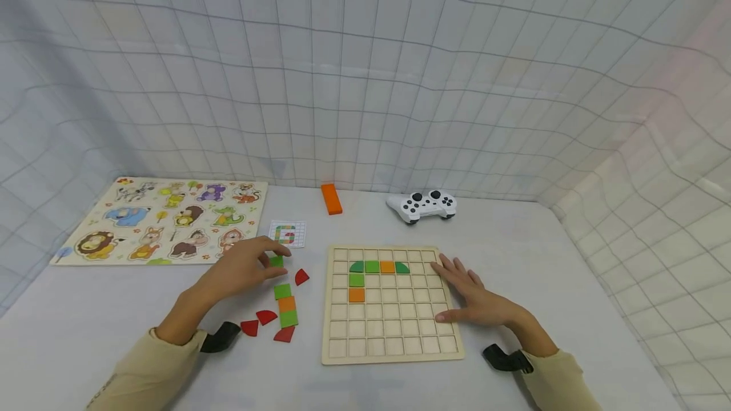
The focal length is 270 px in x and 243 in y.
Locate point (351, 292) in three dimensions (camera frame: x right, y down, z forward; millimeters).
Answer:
(-44, 167, 474)

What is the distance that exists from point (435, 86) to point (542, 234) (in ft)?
1.51

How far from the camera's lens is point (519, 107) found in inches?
20.09

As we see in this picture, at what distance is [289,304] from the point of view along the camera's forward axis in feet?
1.47

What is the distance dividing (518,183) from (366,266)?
1.451ft

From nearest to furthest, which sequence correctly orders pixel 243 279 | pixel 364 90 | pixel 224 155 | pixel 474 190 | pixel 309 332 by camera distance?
1. pixel 243 279
2. pixel 309 332
3. pixel 364 90
4. pixel 224 155
5. pixel 474 190

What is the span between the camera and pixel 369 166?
23.68 inches

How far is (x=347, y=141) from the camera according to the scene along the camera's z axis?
54.8cm

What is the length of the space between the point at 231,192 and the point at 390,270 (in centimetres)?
37.9

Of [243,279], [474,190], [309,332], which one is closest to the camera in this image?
[243,279]

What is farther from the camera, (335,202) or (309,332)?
(335,202)

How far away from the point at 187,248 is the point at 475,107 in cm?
59.0

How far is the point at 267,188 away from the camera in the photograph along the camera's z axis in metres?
0.61

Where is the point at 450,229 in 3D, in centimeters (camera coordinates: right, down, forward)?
(16.3, 5.8, 61.2)

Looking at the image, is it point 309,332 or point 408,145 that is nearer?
point 309,332

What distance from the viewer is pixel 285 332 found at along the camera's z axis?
41.5 cm

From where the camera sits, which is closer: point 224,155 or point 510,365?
point 510,365

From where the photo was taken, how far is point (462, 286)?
0.47 meters

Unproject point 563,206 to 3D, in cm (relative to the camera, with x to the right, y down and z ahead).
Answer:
(46.8, 0.0, 68.6)

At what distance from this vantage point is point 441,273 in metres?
0.52

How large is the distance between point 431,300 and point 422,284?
0.117 ft

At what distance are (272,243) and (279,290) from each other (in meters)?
0.10

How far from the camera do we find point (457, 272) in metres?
0.53
